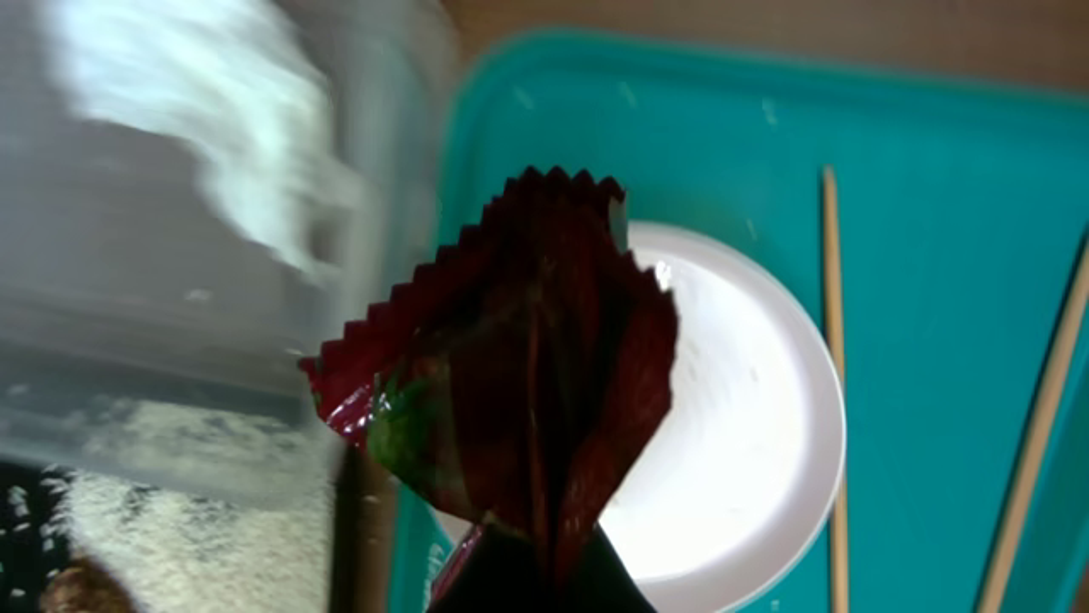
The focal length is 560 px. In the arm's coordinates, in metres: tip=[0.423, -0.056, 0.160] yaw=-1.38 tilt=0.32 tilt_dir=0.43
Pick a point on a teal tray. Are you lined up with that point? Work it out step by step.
Teal tray: at (717, 126)
Where the gripper would land: (572, 330)
Offset right in the picture ≈ 0.060 m
Offset up in the picture ≈ 0.090 m
Picture right, in the arm's axes = (cos(yaw), sin(yaw)) = (cos(-1.38), sin(-1.38)) = (0.190, -0.982)
Picture up, in the arm's axes = (-sin(yaw), cos(yaw)) = (0.982, 0.190)
Move = offset right · picture right + offset up · picture up = 0.060 · (0.190, -0.982) + 0.090 · (0.982, 0.190) = (0.100, -0.042) m
Target = tip + move = (0.423, -0.056) + (0.100, -0.042) = (0.523, -0.098) m
Length of the move = √(0.100² + (-0.042)²) = 0.108 m
Lined up (within 0.02 m)? 0.108 ≥ 0.02, so no
